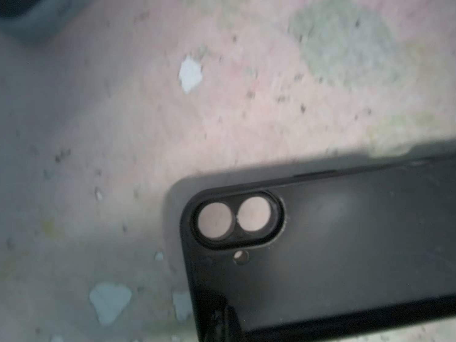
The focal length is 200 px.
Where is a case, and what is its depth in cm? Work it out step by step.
Pixel: (349, 245)
Opposite edges: (342, 168), (374, 332)
Apparent size = sqrt((374 - 342)**2 + (332 - 168)**2) = 167 px
Actual size ~ 7.8 cm
Depth = focal length * actual size / apparent size = 200 * 7.8 / 167 = 9.3 cm
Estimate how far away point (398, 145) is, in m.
0.09
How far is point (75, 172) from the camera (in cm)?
8.5
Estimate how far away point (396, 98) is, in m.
0.09
